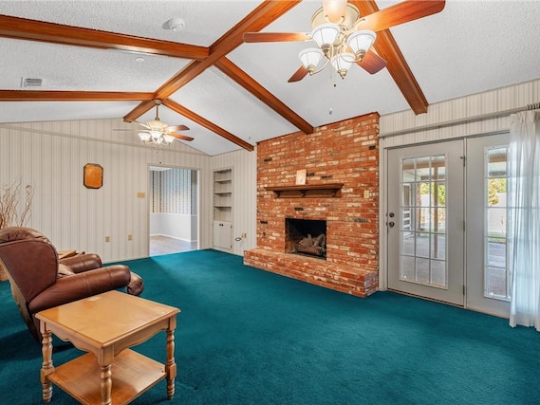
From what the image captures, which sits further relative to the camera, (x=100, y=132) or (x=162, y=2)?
(x=100, y=132)

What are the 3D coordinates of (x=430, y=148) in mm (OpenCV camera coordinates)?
(2051, -693, 3628)

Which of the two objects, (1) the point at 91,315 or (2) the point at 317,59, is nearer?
(1) the point at 91,315

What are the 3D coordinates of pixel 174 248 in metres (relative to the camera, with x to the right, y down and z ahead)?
(-2.51, 1.21, 7.32)

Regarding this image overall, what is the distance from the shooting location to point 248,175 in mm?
6260

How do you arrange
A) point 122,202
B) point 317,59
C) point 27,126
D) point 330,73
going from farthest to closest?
1. point 122,202
2. point 27,126
3. point 330,73
4. point 317,59

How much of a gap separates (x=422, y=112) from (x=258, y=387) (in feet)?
11.6

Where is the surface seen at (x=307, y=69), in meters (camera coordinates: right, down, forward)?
(0.29, -1.01, 2.13)

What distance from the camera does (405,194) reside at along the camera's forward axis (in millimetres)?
3864

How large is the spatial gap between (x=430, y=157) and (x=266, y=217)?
3.06 m

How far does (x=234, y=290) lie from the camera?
393cm

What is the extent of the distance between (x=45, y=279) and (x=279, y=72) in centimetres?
315

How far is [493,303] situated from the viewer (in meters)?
3.16

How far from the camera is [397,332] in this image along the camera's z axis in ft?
8.97

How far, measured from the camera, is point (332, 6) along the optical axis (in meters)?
1.84

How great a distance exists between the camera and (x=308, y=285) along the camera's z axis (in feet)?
13.8

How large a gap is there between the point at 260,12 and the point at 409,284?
3667mm

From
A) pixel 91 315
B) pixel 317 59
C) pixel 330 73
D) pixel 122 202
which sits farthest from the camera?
pixel 122 202

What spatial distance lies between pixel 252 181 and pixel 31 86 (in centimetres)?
384

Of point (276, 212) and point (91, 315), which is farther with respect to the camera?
point (276, 212)

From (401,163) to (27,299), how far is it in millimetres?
4209

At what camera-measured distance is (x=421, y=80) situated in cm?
319

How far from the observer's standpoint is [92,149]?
5.51 meters
